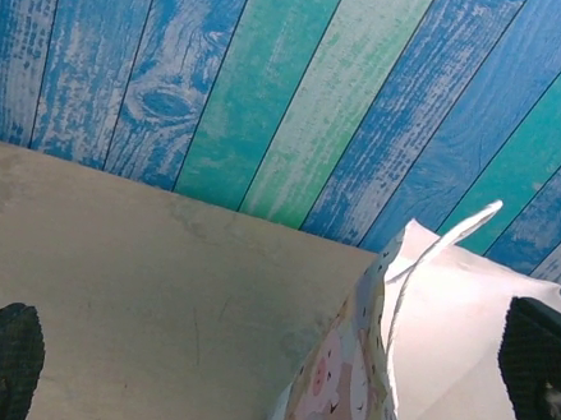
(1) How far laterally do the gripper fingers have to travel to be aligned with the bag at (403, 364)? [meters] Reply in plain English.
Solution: The sideways correction needed to align the end effector with the bag at (403, 364) is 0.103 m right.
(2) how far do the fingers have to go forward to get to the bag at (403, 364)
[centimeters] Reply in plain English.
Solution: The remaining forward travel before the fingers are even with the bag at (403, 364) is 20.1 cm.
